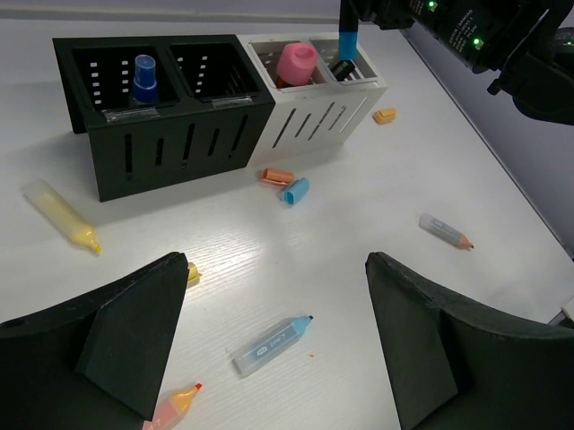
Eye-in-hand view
In camera coordinates, the yellow marker near (61, 213) has a depth of 36.3 cm.
Relative to the camera, the pale blue highlighter near (272, 345) sits at a depth of 37.5 cm.
Comparing the point at (362, 131) and the point at (247, 327), the more distant object is the point at (362, 131).
From the camera's viewpoint, the closer of the point at (462, 261) and the point at (445, 30) is the point at (445, 30).
By my estimate, the point at (167, 34) is 54.7 cm from the camera.
The straight-line distance between the pale blue highlighter near (272, 345) and the yellow marker near (61, 213) is 26.1 cm.
The estimated depth of the point at (186, 112) from the camera is 32.9 cm.
A straight line from the point at (445, 30) to the point at (462, 261) would be 36.8 cm long.
